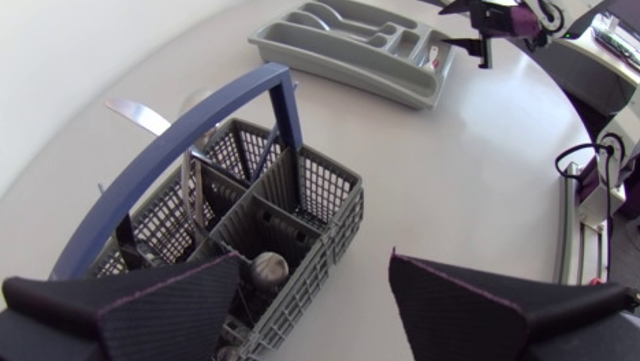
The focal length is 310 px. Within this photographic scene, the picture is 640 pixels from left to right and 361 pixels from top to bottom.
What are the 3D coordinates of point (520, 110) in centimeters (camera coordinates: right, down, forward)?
(39.3, -13.7, 50.6)

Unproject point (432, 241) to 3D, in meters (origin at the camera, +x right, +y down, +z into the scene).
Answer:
(0.136, 0.073, 0.351)

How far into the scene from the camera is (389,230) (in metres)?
0.361

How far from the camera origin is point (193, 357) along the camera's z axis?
0.068 metres

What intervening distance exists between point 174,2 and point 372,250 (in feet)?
2.362

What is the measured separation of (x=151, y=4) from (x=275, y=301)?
71.0 centimetres

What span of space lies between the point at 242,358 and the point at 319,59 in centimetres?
45.1

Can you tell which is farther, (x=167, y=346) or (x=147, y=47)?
(x=147, y=47)

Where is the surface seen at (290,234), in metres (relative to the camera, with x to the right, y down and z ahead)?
(-0.025, 0.046, 0.259)

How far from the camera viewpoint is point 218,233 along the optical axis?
233 millimetres

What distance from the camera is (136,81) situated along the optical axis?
0.557 metres

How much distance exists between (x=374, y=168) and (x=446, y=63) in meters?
0.289

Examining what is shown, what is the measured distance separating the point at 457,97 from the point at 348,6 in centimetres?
35.5

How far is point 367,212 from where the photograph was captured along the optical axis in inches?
14.77

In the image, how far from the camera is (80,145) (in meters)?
0.448

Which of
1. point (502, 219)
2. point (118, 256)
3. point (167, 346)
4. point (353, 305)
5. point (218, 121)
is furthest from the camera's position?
point (502, 219)

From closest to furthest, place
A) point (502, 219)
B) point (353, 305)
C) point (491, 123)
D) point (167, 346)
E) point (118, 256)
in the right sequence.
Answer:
point (167, 346) → point (118, 256) → point (353, 305) → point (502, 219) → point (491, 123)

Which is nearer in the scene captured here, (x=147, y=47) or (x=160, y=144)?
(x=160, y=144)

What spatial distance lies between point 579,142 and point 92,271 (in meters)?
0.777

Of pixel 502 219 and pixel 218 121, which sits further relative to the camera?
pixel 502 219

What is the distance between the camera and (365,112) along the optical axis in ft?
1.581

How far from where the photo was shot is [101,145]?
0.447 metres

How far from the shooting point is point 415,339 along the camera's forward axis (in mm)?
87
